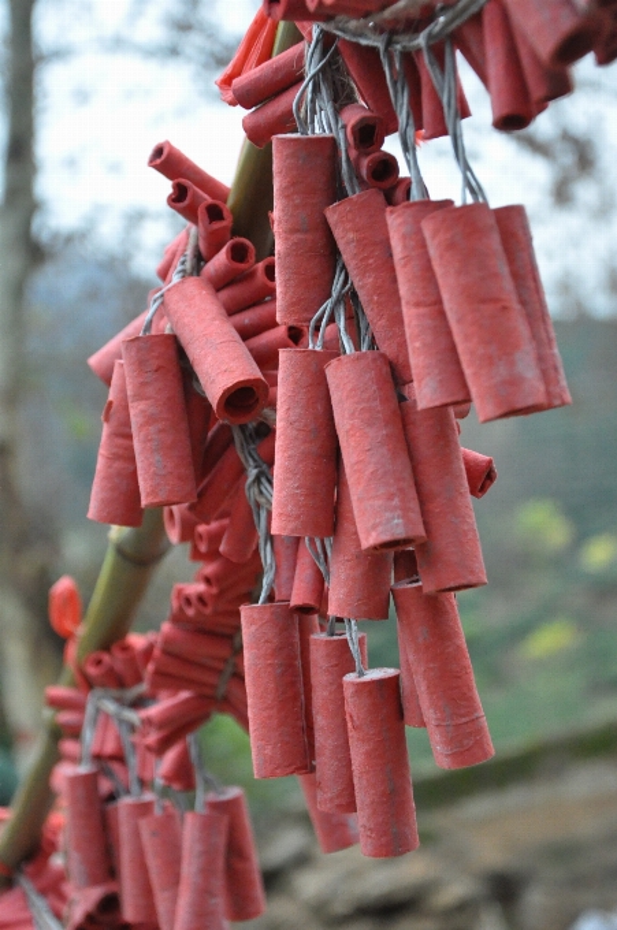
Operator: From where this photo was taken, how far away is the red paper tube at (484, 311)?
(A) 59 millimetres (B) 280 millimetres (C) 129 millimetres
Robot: (B)
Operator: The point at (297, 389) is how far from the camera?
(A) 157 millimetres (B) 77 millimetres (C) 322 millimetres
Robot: (C)
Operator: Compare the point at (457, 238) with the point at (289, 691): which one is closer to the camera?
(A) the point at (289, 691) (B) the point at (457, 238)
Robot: (B)
